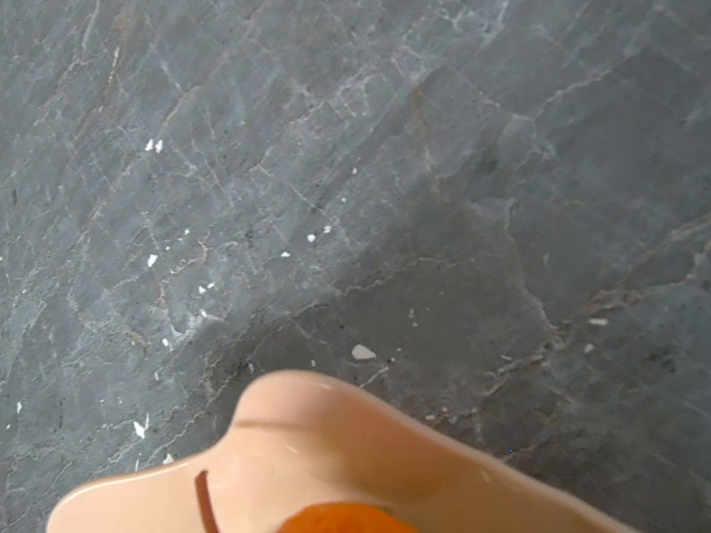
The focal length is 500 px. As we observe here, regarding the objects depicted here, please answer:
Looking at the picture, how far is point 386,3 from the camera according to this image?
7.48 inches

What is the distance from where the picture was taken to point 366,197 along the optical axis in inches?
7.24

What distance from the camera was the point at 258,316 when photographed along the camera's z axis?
20.3cm

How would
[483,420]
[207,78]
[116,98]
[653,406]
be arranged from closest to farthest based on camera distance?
[653,406] → [483,420] → [207,78] → [116,98]

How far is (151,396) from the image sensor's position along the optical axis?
23.0cm

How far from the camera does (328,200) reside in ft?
0.63

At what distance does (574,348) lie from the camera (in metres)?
0.14

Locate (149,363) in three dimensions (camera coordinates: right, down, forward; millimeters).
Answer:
(-99, 44, 233)

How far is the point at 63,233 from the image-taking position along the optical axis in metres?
0.28

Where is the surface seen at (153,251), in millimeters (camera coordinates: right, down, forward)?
(-98, -6, 240)

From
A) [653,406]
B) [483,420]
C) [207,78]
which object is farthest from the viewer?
[207,78]

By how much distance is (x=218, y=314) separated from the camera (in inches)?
8.44

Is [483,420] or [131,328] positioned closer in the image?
[483,420]

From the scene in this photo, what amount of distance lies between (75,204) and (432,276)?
21.4 centimetres

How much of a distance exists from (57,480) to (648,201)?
29.7 cm

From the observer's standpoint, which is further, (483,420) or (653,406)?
(483,420)

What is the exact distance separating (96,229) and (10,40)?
0.17m

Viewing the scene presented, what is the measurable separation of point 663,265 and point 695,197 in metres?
0.02

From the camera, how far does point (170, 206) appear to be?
0.24 m

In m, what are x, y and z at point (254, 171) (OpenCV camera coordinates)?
(-0.043, -0.036, 0.213)

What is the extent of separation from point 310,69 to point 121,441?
184 mm

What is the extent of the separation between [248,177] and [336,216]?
49 millimetres

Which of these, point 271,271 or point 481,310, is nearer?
point 481,310
